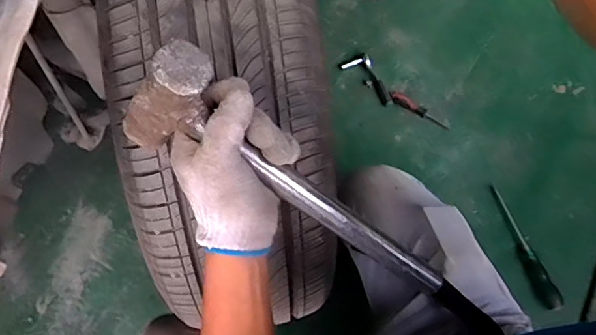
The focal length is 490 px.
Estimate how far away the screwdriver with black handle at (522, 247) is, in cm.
95.4
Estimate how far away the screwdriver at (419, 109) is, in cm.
108.8
